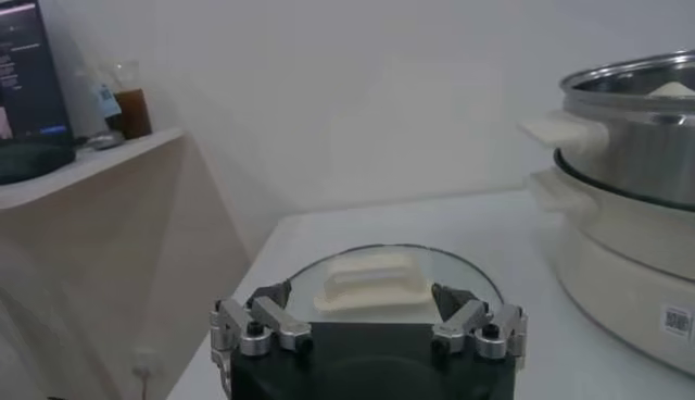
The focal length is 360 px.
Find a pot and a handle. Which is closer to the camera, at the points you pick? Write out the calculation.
Pot: pixel (621, 129), depth ≈ 25.7 cm
Handle: pixel (566, 133), depth ≈ 28.4 cm
Depths: 25.7 < 28.4
Closer: pot
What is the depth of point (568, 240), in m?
0.37
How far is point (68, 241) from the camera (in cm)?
82.4
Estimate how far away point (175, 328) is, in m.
0.89
